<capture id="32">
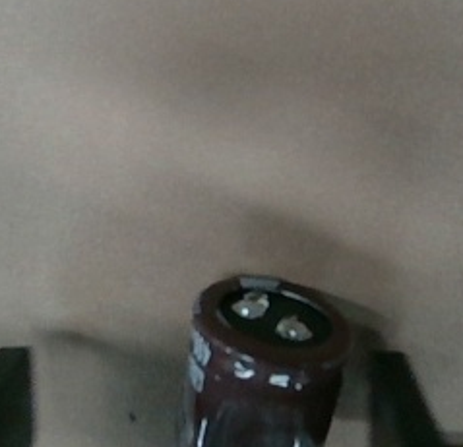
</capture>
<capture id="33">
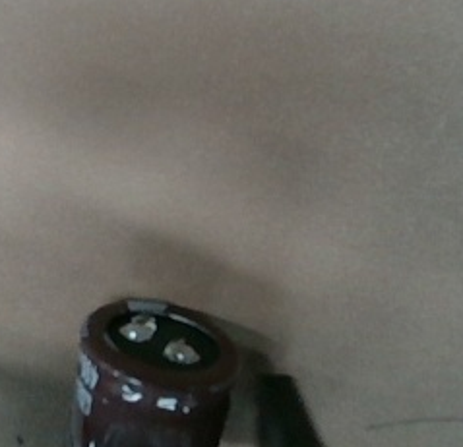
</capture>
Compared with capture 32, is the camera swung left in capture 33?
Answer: no
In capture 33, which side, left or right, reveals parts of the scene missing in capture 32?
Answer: right
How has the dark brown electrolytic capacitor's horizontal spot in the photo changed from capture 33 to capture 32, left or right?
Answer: right
